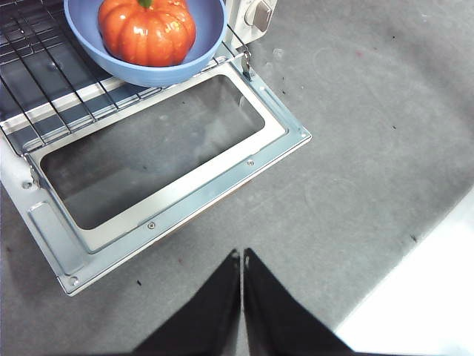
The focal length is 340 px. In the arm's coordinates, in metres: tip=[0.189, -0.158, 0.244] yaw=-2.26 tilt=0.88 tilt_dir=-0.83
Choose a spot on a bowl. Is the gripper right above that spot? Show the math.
Bowl: at (208, 30)
Going straight down, the gripper lands at: (204, 318)
Error right in the picture ≈ -0.018 m
Error up in the picture ≈ 0.251 m
Picture right, in the arm's axes = (cos(yaw), sin(yaw)) = (cos(-2.26), sin(-2.26)) = (-0.636, -0.772)
Picture up, in the arm's axes = (-sin(yaw), cos(yaw)) = (0.772, -0.636)
Move = error right · picture right + error up · picture up = -0.018 · (-0.636, -0.772) + 0.251 · (0.772, -0.636) = (0.205, -0.146) m
New position = tip + move = (0.189, -0.158) + (0.205, -0.146) = (0.394, -0.304) m
Distance to move = √(0.205² + (-0.146)²) = 0.252 m
Lined up (within 0.02 m)? 0.252 ≥ 0.02, so no
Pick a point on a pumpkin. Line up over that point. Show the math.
Pumpkin: at (147, 30)
Going straight down, the gripper lands at: (204, 318)
Error right in the picture ≈ -0.070 m
Error up in the picture ≈ 0.211 m
Picture right, in the arm's axes = (cos(yaw), sin(yaw)) = (cos(-2.26), sin(-2.26)) = (-0.636, -0.772)
Picture up, in the arm's axes = (-sin(yaw), cos(yaw)) = (0.772, -0.636)
Move = error right · picture right + error up · picture up = -0.070 · (-0.636, -0.772) + 0.211 · (0.772, -0.636) = (0.207, -0.080) m
New position = tip + move = (0.189, -0.158) + (0.207, -0.080) = (0.396, -0.238) m
Distance to move = √(0.207² + (-0.080)²) = 0.222 m
Lined up before the move (within 0.02 m)? 0.222 ≥ 0.02, so no
